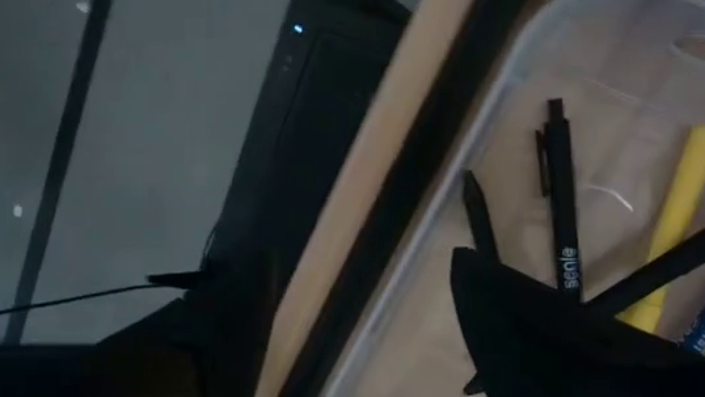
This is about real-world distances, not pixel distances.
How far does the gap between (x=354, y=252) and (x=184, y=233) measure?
3.719 ft

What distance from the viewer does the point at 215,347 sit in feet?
0.204

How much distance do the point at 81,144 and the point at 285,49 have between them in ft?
3.402

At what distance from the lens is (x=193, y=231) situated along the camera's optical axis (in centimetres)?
121.2

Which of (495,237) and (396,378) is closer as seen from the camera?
(495,237)

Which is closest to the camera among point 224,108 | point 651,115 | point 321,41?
point 651,115

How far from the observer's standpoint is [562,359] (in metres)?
0.066

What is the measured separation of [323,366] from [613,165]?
0.545ft

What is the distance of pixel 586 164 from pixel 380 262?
4.03 inches

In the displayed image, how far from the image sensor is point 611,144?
0.185 metres

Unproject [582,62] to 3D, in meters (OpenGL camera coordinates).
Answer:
(0.097, 0.058, -0.183)

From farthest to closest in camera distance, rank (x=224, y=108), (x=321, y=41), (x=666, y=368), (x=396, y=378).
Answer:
1. (x=224, y=108)
2. (x=321, y=41)
3. (x=396, y=378)
4. (x=666, y=368)

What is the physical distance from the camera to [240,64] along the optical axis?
3.605ft

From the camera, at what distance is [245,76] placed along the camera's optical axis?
110.1 centimetres

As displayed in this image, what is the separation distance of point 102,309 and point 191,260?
0.383 metres

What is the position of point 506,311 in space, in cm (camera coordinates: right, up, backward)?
(2.9, -2.1, -8.2)

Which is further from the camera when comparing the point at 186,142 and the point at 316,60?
the point at 186,142

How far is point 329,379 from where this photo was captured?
0.745 ft

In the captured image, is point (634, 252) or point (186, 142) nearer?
point (634, 252)

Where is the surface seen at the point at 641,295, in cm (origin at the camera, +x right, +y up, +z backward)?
(11.6, -3.9, -17.5)

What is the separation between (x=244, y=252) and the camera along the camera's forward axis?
21.56 inches

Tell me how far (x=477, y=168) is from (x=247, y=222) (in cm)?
40.2

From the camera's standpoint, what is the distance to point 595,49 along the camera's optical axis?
0.181 m
